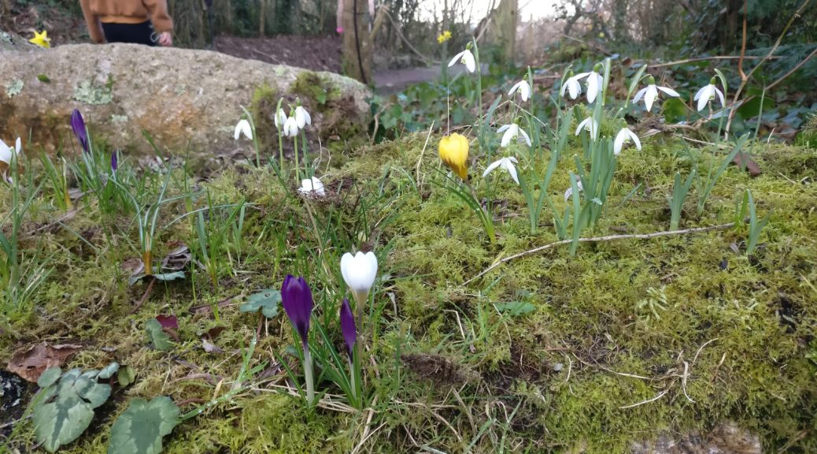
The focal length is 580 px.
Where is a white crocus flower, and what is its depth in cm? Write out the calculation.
Location: (360, 274)
Edge pixels: (358, 252), (361, 307)
Span in pixels = sqrt((361 - 358)^2 + (307 - 252)^2) = 55 px
Physical span: about 2.8 cm
Depth = focal length * physical span / span in pixels = 580 * 2.8 / 55 = 29.5 cm
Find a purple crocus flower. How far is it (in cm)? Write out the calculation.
Location: (297, 304)
Edge pixels: (292, 275), (306, 350)
Span in pixels = sqrt((306 - 292)^2 + (350 - 275)^2) = 76 px
Physical span: about 4.0 cm
Depth = focal length * physical span / span in pixels = 580 * 4.0 / 76 = 30.5 cm
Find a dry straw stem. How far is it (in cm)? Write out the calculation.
Location: (598, 240)
Edge pixels: (460, 284), (733, 222)
Span in pixels = sqrt((733 - 460)^2 + (284 - 222)^2) = 280 px
Physical span: about 21.8 cm
Depth = focal length * physical span / span in pixels = 580 * 21.8 / 280 = 45.2 cm
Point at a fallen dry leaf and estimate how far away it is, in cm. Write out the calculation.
Location: (39, 359)
Edge pixels: (5, 369), (82, 346)
Span in pixels = sqrt((82 - 5)^2 + (369 - 346)^2) = 80 px
Physical span: about 5.3 cm
Depth = focal length * physical span / span in pixels = 580 * 5.3 / 80 = 38.4 cm
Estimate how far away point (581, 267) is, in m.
0.44
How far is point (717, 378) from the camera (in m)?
0.37
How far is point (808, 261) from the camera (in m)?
0.42
